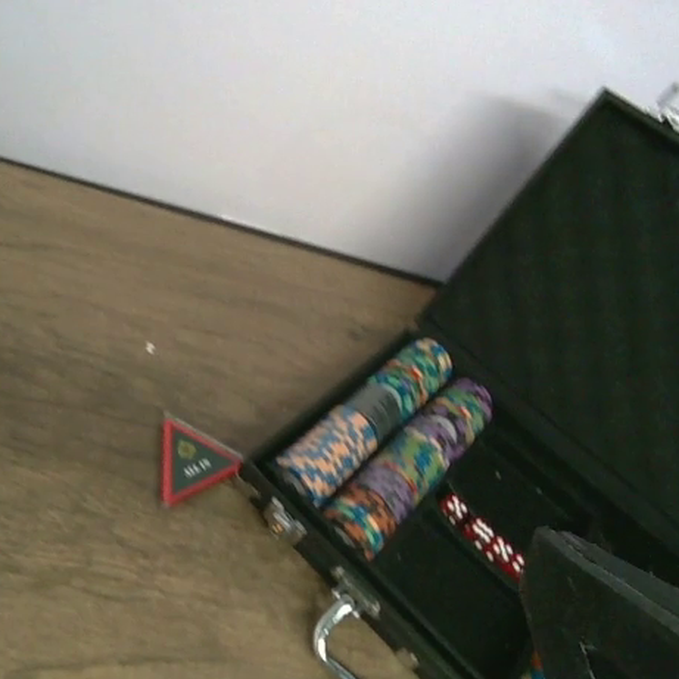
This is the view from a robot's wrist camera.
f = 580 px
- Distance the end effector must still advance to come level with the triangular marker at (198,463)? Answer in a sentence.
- Only counting the approach direction, the triangular marker at (198,463) is forward of the fingertip plane by 24.5 cm.
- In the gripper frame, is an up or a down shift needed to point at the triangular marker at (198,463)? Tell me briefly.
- Shift down.
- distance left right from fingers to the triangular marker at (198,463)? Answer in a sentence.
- To be in line with the triangular marker at (198,463), the fingertips should slide 3.8 cm left.
